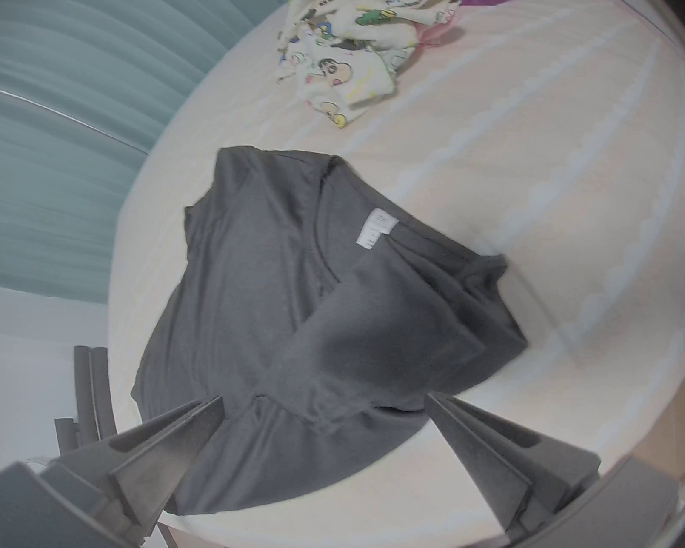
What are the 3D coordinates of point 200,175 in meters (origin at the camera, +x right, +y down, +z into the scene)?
(-0.262, -0.192, 0.349)

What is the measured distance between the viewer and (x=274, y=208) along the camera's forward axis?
0.713 feet

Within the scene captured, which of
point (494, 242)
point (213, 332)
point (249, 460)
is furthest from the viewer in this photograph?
point (213, 332)

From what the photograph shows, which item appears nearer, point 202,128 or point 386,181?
point 386,181

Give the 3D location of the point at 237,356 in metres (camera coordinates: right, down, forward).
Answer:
(-0.108, 0.086, 0.204)

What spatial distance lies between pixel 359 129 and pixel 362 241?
0.125 meters

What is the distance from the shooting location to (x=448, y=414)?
71mm

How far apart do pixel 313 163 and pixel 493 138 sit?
0.163 metres

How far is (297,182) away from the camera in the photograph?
0.216 metres

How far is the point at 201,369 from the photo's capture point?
0.227 m

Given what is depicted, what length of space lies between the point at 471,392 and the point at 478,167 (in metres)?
0.157

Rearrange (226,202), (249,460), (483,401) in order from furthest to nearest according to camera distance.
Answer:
(226,202) > (249,460) > (483,401)

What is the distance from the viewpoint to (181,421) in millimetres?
53

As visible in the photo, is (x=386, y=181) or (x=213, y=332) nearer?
(x=386, y=181)

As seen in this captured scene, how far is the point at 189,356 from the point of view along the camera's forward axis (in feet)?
0.796

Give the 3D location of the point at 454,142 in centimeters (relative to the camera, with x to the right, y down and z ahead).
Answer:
(9.4, -10.8, 16.0)

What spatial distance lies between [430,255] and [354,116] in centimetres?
17.0

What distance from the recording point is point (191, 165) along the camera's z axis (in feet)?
1.279

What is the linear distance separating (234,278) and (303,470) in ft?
0.672

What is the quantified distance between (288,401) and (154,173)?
34.91 inches

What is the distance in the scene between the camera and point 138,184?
2.476ft

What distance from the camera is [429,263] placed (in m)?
0.138
